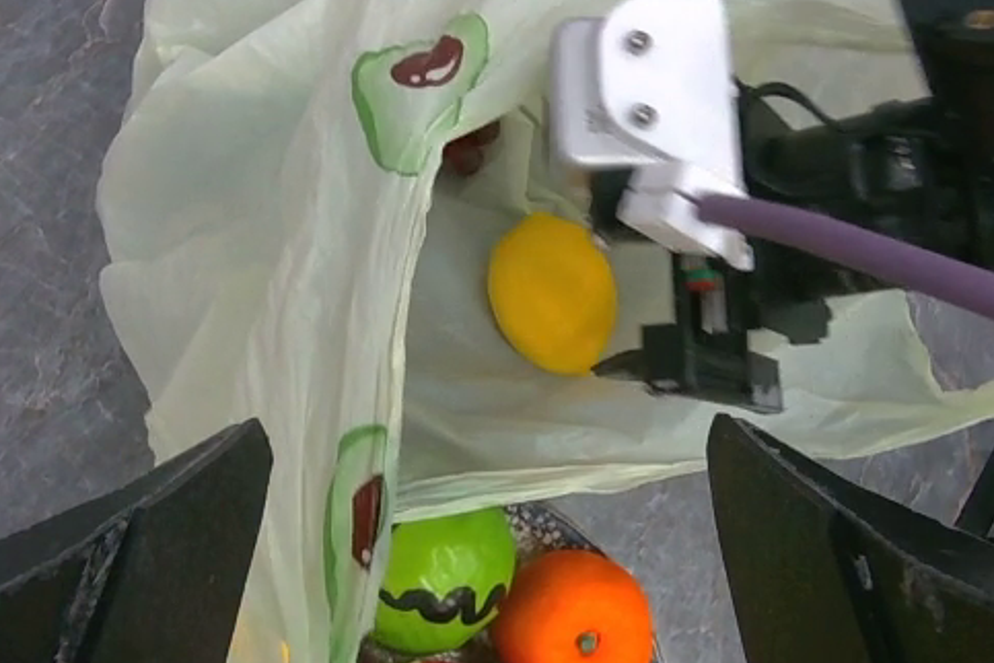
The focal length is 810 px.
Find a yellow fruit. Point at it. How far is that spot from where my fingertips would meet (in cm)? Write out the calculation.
Where the fingertips would meet: pixel (485, 439), depth ≈ 14.9 cm
Yellow fruit: pixel (550, 274), depth ≈ 41.8 cm
Ahead = object depth − fingertip depth = 41.8 − 14.9 = 26.9 cm
Right of the fingertips ≈ 3.0 cm
Down from the fingertips ≈ -5.1 cm
Total distance = √(ahead² + right² + down²) = √(26.9² + 3.0² + (-5.1)²) = 27.5 cm
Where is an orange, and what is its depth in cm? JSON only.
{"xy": [573, 629], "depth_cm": 35.9}
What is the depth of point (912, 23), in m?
0.165
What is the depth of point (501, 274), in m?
0.427
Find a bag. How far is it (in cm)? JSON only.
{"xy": [311, 169], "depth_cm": 22.2}
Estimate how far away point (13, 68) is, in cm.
42.4
